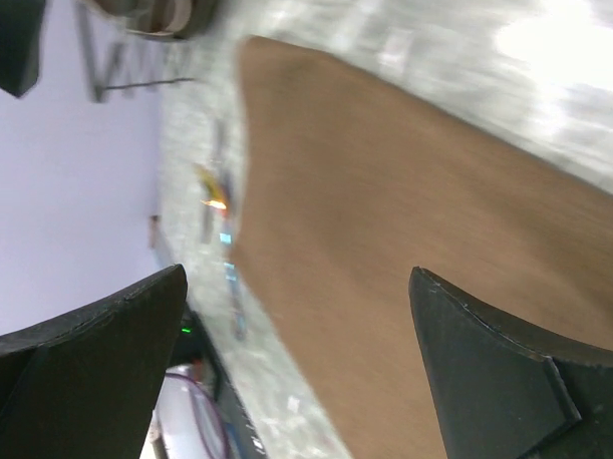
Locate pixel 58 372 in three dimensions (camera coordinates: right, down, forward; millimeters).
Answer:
(-49, 28, 77)

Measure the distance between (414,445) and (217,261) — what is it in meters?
0.334

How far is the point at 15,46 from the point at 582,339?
0.998ft

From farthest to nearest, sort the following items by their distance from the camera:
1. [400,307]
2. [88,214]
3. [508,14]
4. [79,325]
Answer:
[88,214] > [400,307] > [508,14] > [79,325]

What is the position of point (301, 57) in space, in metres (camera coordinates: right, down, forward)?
(-0.004, -0.124, 0.283)

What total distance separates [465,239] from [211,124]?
0.355 metres

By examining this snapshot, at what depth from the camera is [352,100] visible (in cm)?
24.2

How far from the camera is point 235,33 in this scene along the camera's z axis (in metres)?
0.377

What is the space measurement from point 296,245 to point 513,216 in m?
0.186

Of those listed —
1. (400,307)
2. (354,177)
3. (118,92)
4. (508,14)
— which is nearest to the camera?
(508,14)

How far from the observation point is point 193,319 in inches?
24.00

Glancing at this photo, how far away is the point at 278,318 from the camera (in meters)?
0.362

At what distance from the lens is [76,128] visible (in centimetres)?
62.8

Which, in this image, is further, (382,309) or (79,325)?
(382,309)

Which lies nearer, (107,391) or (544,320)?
(107,391)

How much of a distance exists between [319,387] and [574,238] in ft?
0.733

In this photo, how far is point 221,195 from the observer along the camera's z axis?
16.72 inches

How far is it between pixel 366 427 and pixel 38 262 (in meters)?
0.698

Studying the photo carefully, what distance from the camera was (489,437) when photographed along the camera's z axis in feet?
0.275

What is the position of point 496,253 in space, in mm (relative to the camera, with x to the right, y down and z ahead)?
(84, 10, 173)

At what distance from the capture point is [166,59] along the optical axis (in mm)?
588

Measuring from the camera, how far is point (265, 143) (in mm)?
348

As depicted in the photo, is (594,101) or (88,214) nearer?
(594,101)
